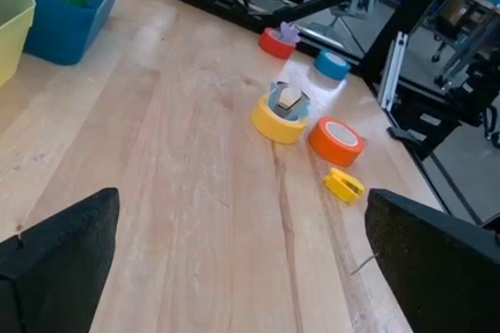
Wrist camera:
Prompt: Any idea how wide the orange tape @ (336, 142) is in centimetres? Tell me briefly.
Response: I'd say 5.9 cm.

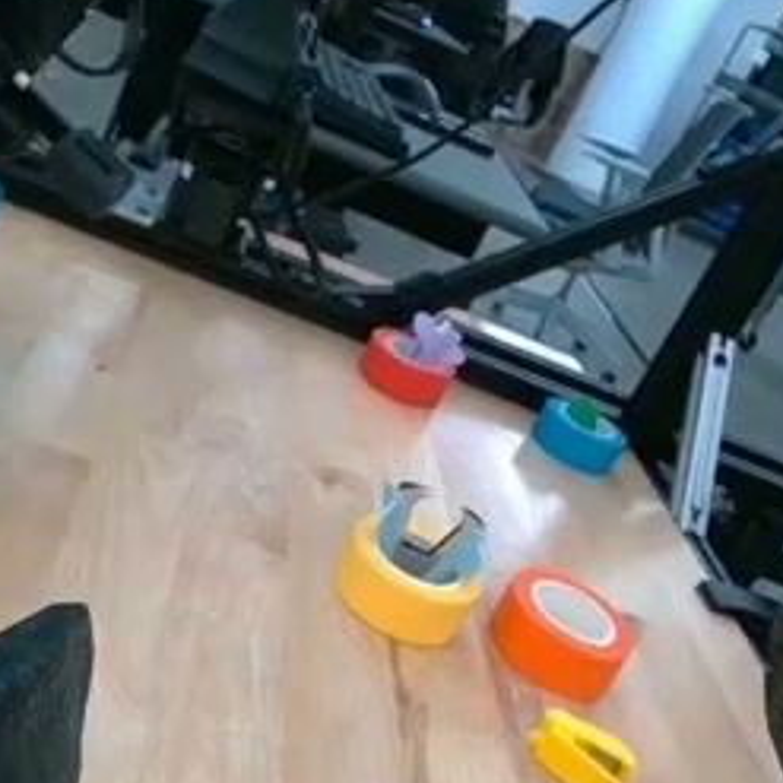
Prompt: Any idea how wide the orange roll @ (559, 626) is in centimetres? Tell me briefly.
Response: I'd say 5.7 cm.

